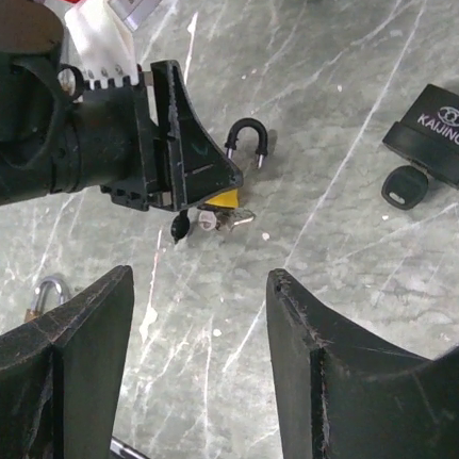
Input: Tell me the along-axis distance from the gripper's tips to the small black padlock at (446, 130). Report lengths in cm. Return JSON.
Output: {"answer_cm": 14.5}
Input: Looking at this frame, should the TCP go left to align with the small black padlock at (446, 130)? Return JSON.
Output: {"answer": false}
